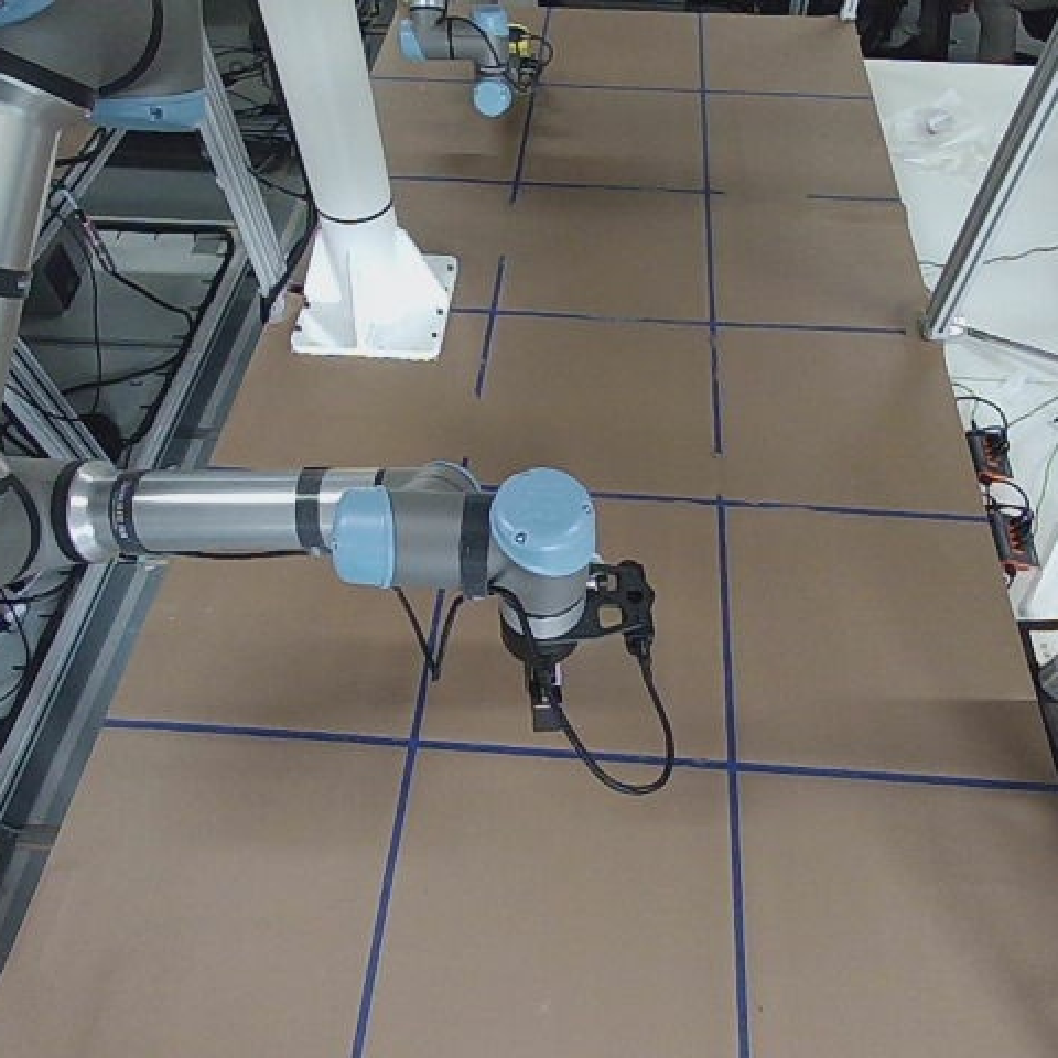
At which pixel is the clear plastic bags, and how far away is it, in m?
(935, 139), 1.953 m
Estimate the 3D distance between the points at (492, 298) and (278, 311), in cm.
38.4
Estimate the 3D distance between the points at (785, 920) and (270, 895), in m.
0.580
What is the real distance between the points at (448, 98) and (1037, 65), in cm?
127.4
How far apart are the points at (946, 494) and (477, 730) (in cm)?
79.0
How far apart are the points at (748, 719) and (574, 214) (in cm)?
108.8
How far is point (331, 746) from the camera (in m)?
1.021
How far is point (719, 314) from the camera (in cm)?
148.2
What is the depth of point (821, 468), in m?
1.278
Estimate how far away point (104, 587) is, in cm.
202.3
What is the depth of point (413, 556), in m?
0.594
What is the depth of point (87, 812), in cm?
97.6
